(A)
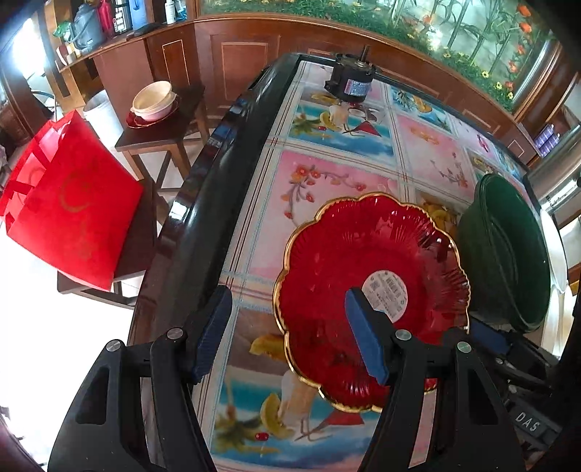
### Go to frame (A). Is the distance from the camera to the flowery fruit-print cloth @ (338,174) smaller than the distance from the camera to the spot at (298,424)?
Nope

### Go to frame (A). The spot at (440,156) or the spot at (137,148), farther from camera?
spot at (137,148)

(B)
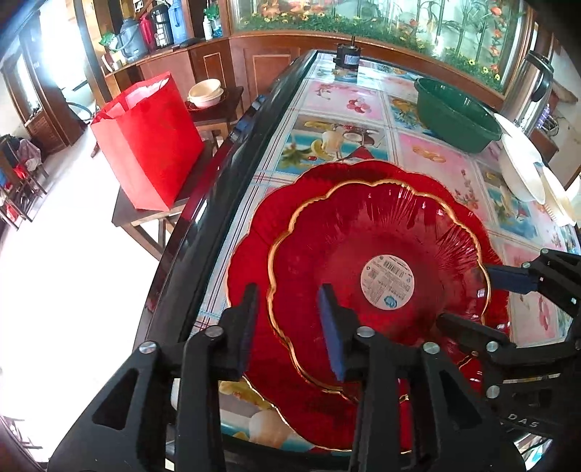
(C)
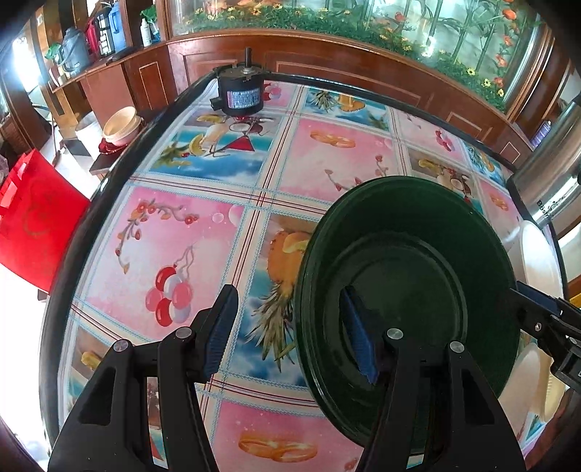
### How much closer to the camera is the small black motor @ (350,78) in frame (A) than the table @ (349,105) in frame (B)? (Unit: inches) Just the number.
2.7

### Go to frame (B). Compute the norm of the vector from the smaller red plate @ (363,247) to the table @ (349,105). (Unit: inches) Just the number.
10.0

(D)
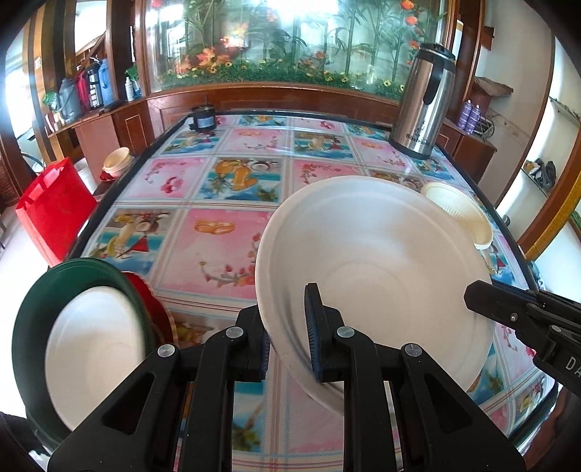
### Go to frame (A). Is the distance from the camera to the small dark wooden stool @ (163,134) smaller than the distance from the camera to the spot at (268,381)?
Nope

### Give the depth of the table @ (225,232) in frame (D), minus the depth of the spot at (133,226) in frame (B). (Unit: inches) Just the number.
-12.0

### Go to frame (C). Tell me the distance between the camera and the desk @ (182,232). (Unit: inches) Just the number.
6.6

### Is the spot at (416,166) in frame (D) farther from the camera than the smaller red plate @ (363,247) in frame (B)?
Yep

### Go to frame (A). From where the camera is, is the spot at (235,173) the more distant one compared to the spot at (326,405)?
Yep

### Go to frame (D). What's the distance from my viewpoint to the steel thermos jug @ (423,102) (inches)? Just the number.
14.2

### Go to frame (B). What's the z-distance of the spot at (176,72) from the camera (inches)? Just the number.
36.6

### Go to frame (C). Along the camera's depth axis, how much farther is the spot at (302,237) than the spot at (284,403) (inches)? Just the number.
2.2

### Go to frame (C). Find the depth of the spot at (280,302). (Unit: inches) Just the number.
5.9

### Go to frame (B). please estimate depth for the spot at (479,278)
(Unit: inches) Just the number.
4.8

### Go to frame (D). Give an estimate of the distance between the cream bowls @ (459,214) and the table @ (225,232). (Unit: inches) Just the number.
15.3

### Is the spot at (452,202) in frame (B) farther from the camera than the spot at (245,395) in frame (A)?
Yep

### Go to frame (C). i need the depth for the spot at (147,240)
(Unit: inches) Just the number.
6.4

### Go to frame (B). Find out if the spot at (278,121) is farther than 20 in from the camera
Nope

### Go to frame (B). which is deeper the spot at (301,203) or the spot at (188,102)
spot at (188,102)

